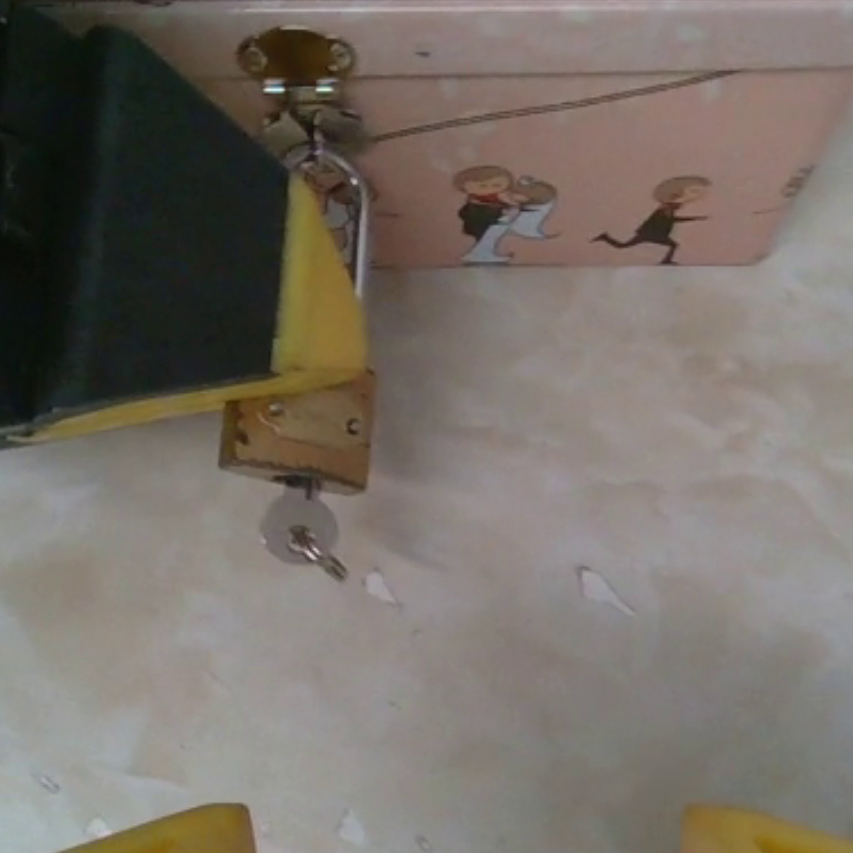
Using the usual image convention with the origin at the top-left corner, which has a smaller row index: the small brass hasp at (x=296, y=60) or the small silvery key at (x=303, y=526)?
the small brass hasp
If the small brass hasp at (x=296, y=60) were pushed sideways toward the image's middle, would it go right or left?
right
